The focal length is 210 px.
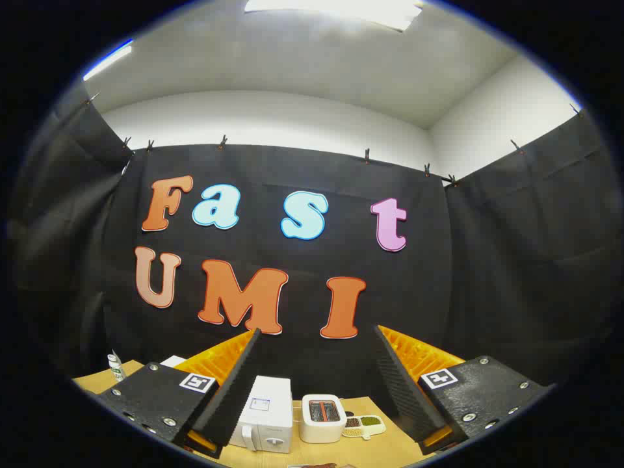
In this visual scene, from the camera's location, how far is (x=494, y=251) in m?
0.691

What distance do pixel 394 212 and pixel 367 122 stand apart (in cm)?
156.6

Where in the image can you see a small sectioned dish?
(365, 426)

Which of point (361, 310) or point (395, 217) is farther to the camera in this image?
point (395, 217)

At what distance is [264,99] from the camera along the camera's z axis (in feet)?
5.747

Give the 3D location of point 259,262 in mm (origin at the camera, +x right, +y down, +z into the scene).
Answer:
(-195, 122, 768)

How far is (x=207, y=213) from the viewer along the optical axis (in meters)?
0.818

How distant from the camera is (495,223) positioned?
71.5 cm

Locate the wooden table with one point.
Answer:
[387, 449]

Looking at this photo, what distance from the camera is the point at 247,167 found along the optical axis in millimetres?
906

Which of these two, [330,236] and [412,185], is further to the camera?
[412,185]

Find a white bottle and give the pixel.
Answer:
(115, 366)

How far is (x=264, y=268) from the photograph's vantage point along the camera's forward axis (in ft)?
2.503

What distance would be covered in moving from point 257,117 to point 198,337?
1975 millimetres

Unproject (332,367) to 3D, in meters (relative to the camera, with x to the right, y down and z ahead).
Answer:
(0.077, 0.591, 0.668)

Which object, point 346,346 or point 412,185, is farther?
point 412,185

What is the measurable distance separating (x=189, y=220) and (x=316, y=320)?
0.698 meters

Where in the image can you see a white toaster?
[321, 416]

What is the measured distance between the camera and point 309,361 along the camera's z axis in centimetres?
67.1

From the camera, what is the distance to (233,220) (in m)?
0.816

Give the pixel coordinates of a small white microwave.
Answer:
[267, 413]

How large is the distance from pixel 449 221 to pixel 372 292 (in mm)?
625
